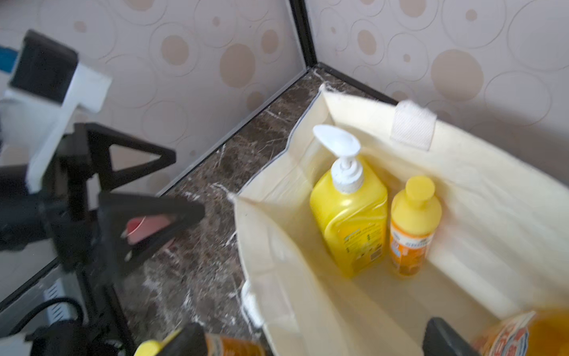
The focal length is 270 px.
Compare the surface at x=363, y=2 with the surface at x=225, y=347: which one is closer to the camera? The surface at x=225, y=347, by the look of it.
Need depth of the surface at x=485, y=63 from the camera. It's about 17.1 inches away.
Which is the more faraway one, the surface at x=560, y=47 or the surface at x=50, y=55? The surface at x=560, y=47 is further.
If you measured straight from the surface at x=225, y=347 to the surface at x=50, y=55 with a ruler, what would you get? 12.2 inches or so.
